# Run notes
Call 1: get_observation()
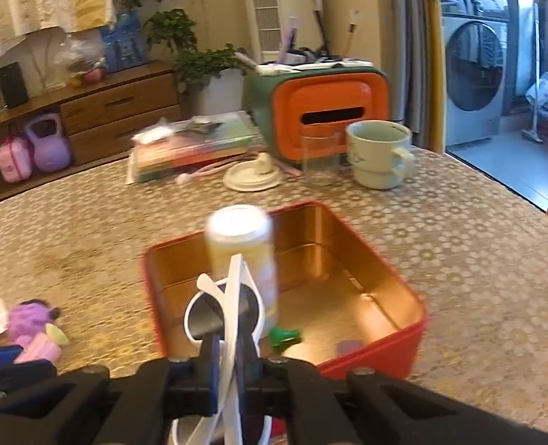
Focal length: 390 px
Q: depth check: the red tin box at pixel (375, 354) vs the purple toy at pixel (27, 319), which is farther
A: purple toy
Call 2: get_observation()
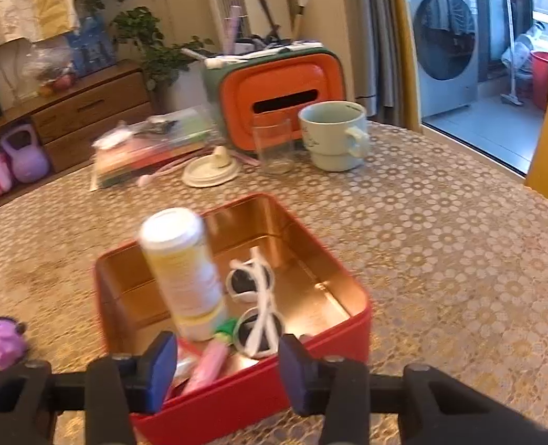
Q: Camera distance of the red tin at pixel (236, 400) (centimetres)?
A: 22.4
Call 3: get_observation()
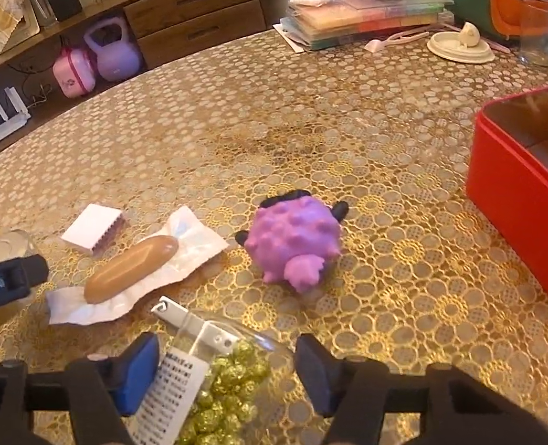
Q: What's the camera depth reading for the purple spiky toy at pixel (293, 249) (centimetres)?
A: 19.3
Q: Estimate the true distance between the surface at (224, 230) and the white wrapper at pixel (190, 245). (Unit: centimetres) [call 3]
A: 2.9
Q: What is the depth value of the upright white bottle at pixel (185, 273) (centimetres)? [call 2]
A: 26.2
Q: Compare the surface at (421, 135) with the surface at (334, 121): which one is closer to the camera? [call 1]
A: surface at (334, 121)
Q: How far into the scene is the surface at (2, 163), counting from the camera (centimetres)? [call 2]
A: 138.2
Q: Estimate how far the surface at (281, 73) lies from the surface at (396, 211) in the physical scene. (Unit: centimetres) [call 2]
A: 23.9
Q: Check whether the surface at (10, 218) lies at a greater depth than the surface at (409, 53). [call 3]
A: nope
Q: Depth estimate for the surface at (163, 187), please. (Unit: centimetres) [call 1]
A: 57.5
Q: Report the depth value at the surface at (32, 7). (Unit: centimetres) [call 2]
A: 129.5
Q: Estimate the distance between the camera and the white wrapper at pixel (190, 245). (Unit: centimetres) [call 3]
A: 24.5
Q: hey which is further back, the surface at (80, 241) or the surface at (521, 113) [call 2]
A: surface at (521, 113)
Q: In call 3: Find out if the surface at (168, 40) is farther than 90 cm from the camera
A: yep
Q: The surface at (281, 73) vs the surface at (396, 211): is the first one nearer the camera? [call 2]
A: nope
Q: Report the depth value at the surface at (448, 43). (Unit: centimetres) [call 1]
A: 155.5
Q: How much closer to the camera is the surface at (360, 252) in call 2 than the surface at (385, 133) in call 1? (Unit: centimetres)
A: 14.7
